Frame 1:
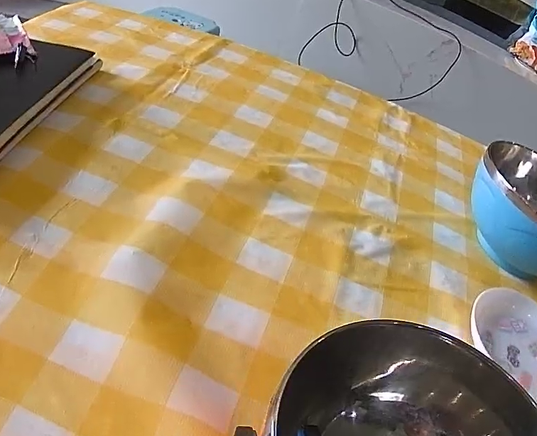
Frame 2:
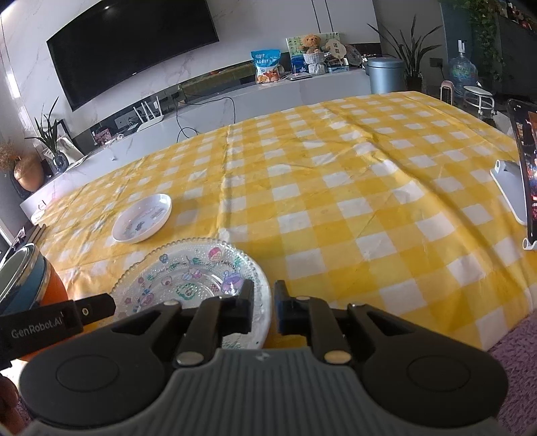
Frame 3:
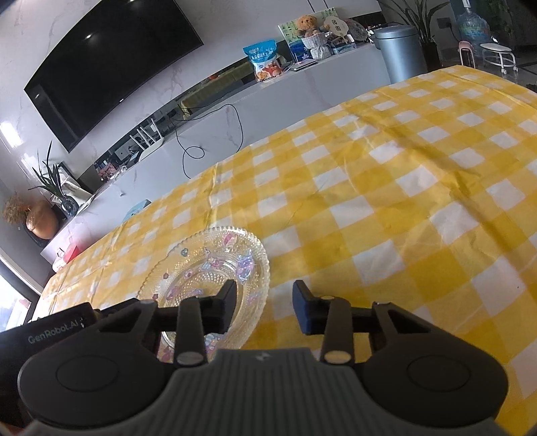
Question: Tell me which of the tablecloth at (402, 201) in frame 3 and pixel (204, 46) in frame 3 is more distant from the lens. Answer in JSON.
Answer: {"value": "pixel (204, 46) in frame 3"}

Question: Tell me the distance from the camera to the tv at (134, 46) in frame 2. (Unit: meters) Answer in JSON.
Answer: {"value_m": 1.162}

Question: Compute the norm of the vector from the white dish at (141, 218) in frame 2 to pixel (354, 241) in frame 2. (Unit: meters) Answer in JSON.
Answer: {"value_m": 0.278}

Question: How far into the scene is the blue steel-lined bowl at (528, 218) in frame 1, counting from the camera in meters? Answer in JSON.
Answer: {"value_m": 0.341}

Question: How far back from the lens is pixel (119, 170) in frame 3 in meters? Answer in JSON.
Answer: {"value_m": 1.506}

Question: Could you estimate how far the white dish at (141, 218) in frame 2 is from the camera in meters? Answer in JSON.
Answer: {"value_m": 0.326}

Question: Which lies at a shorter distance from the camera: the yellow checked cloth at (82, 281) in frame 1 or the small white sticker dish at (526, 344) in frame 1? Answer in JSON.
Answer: {"value": "yellow checked cloth"}

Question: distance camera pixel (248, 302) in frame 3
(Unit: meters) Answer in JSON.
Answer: {"value_m": 0.171}

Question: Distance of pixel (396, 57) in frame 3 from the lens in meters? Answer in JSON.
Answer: {"value_m": 0.942}

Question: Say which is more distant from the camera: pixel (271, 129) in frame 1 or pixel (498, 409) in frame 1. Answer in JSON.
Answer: {"value": "pixel (271, 129) in frame 1"}

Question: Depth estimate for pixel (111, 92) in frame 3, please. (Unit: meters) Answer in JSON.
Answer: {"value_m": 1.168}

